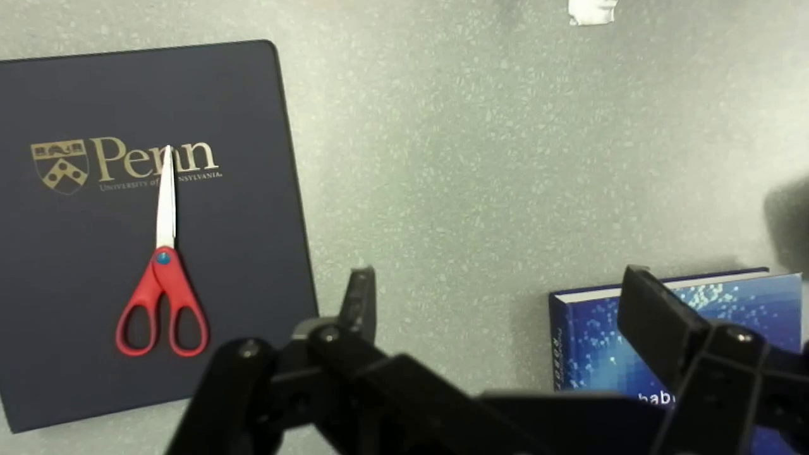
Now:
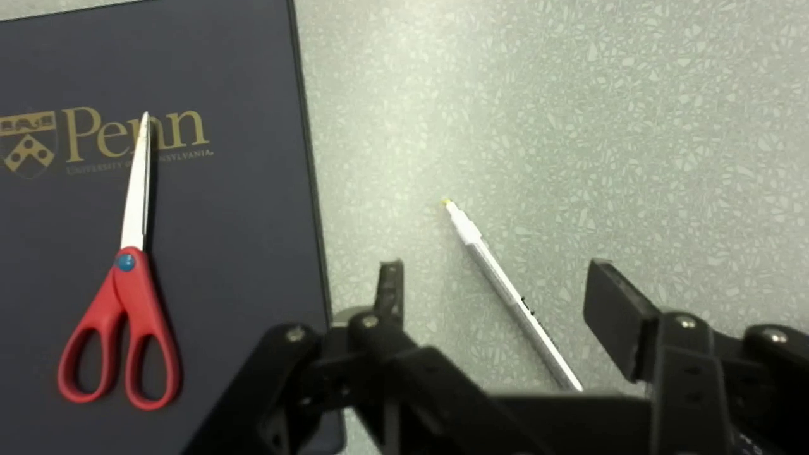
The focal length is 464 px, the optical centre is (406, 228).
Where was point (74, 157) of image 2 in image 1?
[105, 177]
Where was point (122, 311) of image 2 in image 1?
[162, 291]
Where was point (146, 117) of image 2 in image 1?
[169, 150]
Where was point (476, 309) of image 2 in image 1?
[411, 279]
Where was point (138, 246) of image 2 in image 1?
[170, 246]
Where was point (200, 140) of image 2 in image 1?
[210, 165]
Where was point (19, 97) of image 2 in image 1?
[47, 126]
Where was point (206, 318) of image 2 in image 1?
[225, 293]
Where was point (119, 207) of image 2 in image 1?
[148, 216]
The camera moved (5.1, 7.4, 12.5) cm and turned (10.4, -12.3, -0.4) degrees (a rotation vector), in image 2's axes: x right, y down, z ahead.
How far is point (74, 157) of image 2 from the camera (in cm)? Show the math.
In image 1: (105, 177)
Lens distortion: small
Without the rotation = (105, 177) rotated by (-10.4, 12.3, 0.4) degrees = (232, 261)
Parallax in x = 232 - 74 = 158 px
Pixels from centre = 232 - 406 = -174 px
Depth = (focal length × move right - pixels from centre × move ahead) / parallax = (464 × 5.1 - (-174) × 12.5) / 158 = (2366.4 - (-2175)) / 158 = 4541.4 / 158 = 28.7 cm
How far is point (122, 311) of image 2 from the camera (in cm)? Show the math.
In image 1: (162, 291)
Lens distortion: small
Without the rotation = (162, 291) rotated by (-10.4, 12.3, 0.4) degrees = (270, 370)
Parallax in x = 270 - 122 = 148 px
Pixels from centre = 270 - 406 = -136 px
Depth = (focal length × move right - pixels from centre × move ahead) / parallax = (464 × 5.1 - (-136) × 12.5) / 148 = (2366.4 - (-1700)) / 148 = 4066.4 / 148 = 27.5 cm
